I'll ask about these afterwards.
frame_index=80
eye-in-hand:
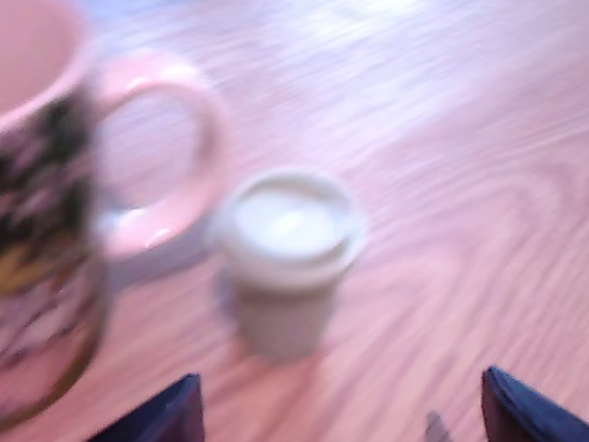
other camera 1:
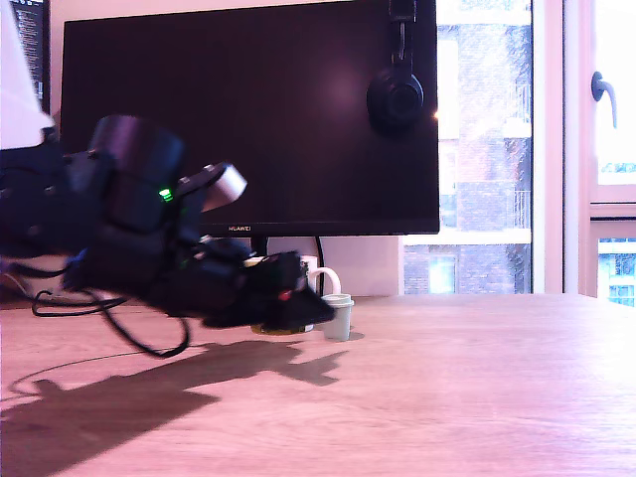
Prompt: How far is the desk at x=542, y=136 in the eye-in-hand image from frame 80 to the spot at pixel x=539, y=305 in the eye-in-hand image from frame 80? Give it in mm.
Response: approximately 104 millimetres

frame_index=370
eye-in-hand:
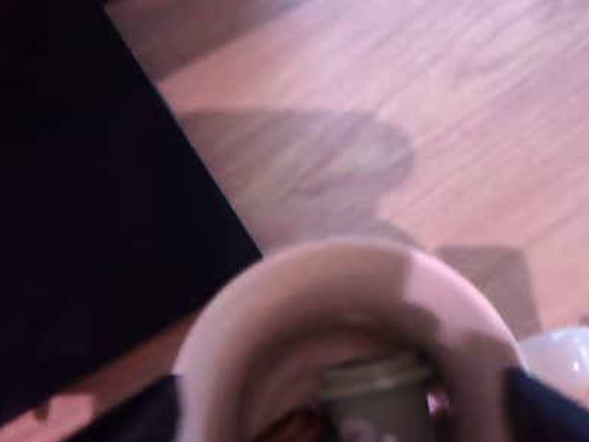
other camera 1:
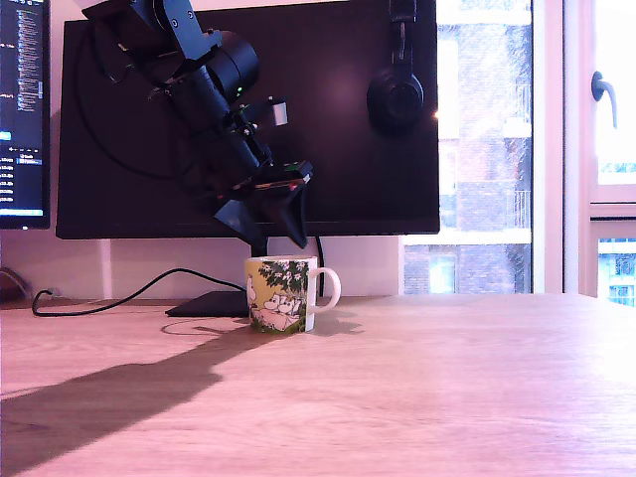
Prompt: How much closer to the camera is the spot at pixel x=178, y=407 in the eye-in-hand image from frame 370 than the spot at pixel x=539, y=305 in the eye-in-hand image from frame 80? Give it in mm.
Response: 70 millimetres

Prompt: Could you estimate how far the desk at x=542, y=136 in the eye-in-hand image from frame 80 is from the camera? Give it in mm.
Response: approximately 280 millimetres

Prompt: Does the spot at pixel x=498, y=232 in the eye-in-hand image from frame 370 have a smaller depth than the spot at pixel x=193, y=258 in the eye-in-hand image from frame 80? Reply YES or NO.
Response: NO

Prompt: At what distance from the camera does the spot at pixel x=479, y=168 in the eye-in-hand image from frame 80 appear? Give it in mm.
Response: approximately 256 millimetres

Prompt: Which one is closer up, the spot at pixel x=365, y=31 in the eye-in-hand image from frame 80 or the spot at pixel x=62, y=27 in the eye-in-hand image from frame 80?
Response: the spot at pixel x=62, y=27 in the eye-in-hand image from frame 80

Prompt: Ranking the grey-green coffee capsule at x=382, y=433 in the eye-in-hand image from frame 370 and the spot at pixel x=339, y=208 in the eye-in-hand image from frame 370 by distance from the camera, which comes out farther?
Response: the spot at pixel x=339, y=208 in the eye-in-hand image from frame 370

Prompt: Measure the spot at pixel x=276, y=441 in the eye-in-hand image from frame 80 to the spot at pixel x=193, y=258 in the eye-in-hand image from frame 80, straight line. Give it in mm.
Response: approximately 68 millimetres

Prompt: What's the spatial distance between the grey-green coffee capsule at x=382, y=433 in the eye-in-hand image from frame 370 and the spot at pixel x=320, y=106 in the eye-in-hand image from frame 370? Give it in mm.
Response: approximately 138 millimetres

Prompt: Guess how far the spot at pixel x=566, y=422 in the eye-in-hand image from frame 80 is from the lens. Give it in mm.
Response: approximately 103 millimetres

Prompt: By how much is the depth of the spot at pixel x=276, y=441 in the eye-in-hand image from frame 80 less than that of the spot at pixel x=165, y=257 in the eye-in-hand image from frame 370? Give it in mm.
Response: 83 millimetres

